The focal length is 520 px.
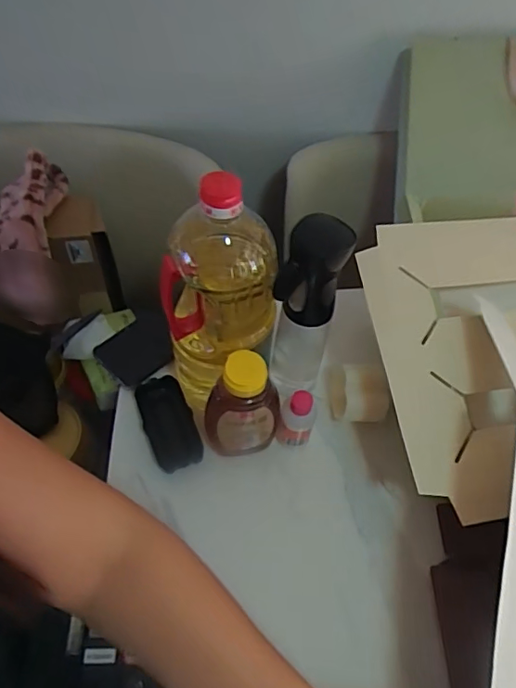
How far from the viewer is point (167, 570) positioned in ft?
1.23

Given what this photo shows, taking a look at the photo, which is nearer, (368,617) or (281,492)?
(368,617)

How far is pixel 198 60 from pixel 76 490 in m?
0.49

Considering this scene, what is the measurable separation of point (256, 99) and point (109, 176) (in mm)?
257

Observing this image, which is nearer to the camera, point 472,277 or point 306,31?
point 306,31

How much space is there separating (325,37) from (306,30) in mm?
21

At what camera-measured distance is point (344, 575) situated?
52.1 cm

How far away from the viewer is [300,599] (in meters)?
0.51

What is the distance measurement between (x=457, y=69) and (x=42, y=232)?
585 mm

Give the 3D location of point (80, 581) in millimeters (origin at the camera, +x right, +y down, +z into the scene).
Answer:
(-120, 160, 351)

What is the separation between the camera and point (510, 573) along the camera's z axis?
0.47 metres

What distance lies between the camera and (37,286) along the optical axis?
2.232ft

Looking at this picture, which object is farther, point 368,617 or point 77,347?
point 77,347

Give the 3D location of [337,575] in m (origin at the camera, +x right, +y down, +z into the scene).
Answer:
(0.079, 0.232, 0.521)

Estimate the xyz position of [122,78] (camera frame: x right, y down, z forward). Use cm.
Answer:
(-17.5, -34.4, 67.4)

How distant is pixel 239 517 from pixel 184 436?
0.11 meters

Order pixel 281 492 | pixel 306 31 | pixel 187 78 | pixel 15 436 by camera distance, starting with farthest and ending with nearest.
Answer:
pixel 187 78, pixel 281 492, pixel 306 31, pixel 15 436

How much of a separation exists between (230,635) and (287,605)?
0.15 metres

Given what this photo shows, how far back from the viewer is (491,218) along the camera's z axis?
610 mm

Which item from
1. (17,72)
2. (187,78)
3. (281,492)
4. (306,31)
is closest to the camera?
(306,31)

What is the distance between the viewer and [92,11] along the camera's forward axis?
0.57 m

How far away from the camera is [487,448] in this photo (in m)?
0.51

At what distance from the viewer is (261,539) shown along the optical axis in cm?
54.0
